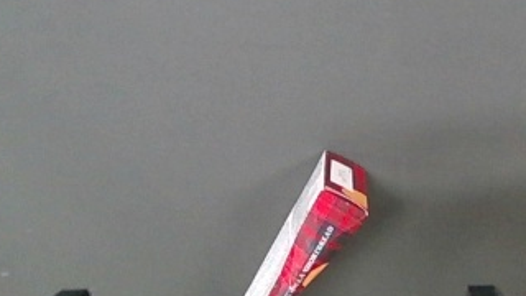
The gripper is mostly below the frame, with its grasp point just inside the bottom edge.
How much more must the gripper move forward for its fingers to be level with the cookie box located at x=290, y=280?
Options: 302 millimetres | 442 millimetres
302 millimetres

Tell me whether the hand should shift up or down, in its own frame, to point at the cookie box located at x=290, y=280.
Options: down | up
down

